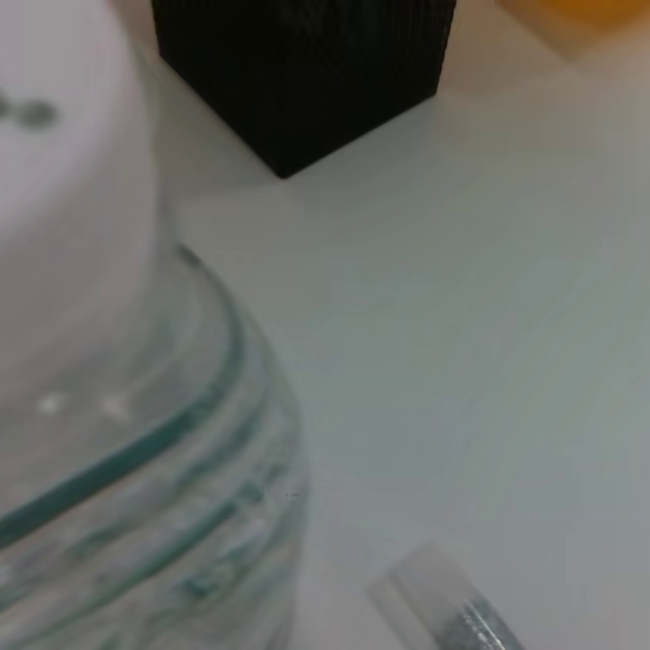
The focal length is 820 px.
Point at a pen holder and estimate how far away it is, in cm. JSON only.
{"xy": [306, 68], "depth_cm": 24.0}
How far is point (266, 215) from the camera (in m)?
0.265
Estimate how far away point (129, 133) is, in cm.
26.8
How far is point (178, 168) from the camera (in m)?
0.269
